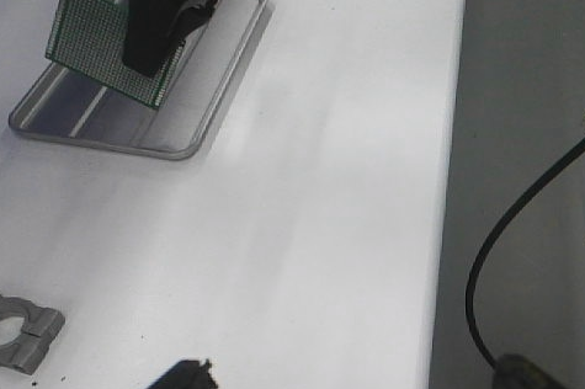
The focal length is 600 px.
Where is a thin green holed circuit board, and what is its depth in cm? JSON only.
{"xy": [90, 24], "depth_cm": 39.5}
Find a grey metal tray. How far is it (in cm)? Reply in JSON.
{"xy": [68, 107], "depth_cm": 47.3}
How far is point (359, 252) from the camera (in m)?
0.40
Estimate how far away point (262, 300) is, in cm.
37.2
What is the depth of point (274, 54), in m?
0.53
